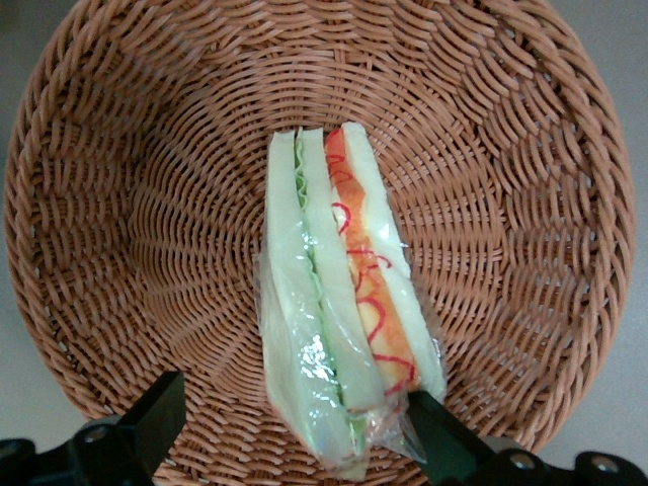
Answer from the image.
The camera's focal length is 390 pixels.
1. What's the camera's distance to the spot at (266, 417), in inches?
about 9.5 in
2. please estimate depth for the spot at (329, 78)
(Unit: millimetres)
about 204 mm
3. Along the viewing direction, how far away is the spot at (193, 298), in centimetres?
about 23.2 cm
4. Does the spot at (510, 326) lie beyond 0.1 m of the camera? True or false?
true
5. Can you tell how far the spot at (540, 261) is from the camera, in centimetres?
about 19.1 cm
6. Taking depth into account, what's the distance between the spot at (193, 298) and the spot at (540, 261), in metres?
about 0.189 m
